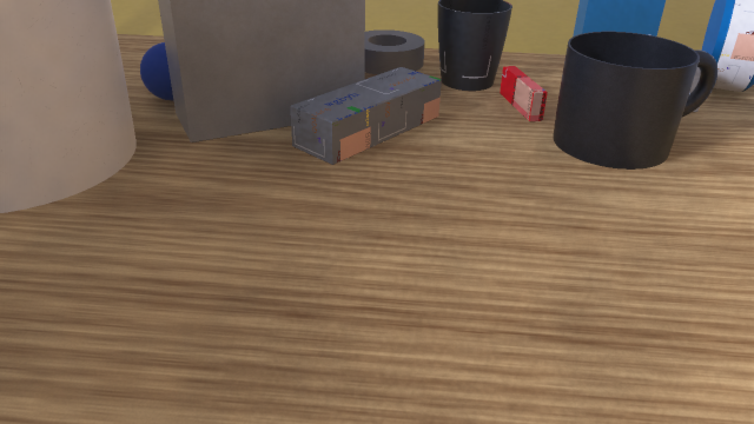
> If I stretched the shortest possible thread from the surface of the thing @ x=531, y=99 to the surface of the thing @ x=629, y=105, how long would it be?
1.3 cm
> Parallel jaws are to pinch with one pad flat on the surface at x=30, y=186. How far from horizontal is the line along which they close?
1°
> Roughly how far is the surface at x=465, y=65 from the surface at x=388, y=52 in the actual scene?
6.6 cm
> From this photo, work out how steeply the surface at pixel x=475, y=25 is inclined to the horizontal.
86°
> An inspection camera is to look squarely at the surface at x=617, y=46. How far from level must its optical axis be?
0°
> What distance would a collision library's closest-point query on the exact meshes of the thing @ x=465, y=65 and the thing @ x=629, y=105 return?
7.0 cm
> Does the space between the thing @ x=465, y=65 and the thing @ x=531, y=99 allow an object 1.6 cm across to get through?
Nope
